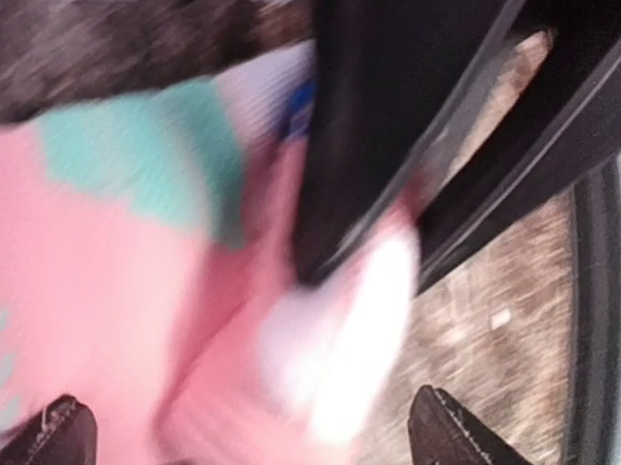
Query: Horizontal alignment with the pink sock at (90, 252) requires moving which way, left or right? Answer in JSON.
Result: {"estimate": "left"}
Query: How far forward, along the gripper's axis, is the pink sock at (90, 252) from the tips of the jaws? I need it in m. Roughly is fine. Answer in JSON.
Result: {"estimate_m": 0.02}
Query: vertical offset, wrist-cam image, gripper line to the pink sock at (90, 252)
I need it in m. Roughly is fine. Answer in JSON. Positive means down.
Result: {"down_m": -0.03}
